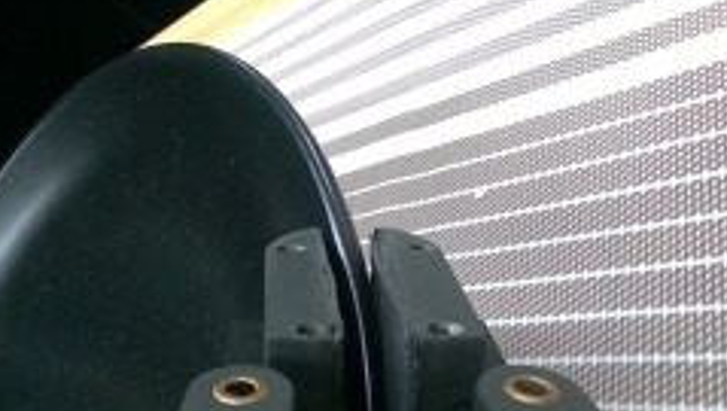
nearer item, the spot at pixel (558, 120) vs the spot at pixel (238, 254)	the spot at pixel (238, 254)
nearer item, the spot at pixel (150, 172) vs the spot at pixel (41, 184)	the spot at pixel (150, 172)
depth at the spot at pixel (576, 178)	21.8 cm
the spot at pixel (722, 141) camera range	19.2 cm
viewer distance to the spot at pixel (582, 65)	23.9 cm
Euclidean the spot at pixel (238, 254)–the spot at pixel (41, 184)	10.4 cm
